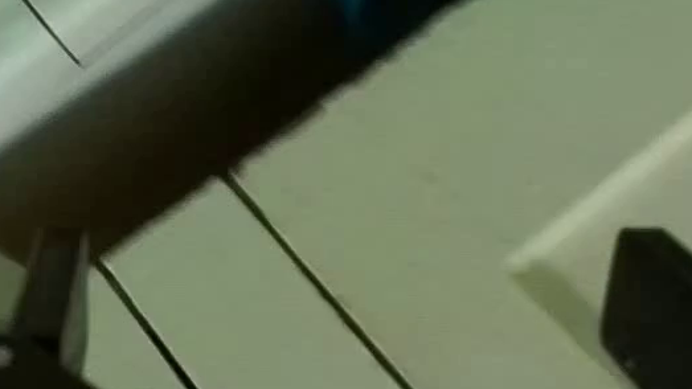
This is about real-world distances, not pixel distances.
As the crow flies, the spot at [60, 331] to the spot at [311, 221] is 183 millimetres.
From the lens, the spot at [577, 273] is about 301 millimetres away.
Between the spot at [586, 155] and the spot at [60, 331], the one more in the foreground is the spot at [60, 331].
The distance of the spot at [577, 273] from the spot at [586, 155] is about 37 millimetres.
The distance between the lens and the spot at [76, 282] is 135 millimetres.
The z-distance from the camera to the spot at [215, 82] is 444 millimetres.
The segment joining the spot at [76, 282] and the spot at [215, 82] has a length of 316 millimetres.
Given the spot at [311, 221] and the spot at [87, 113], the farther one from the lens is the spot at [87, 113].
